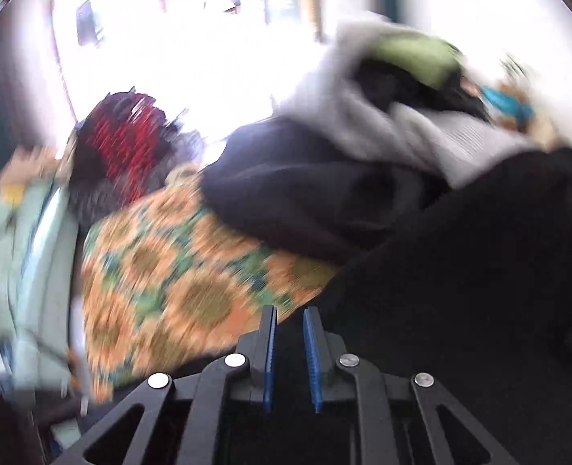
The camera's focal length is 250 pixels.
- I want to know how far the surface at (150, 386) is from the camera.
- Around 5.9 cm
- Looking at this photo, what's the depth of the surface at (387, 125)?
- Around 20.0 cm
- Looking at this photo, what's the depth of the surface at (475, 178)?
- Around 14.4 cm
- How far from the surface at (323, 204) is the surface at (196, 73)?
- Around 217.8 cm
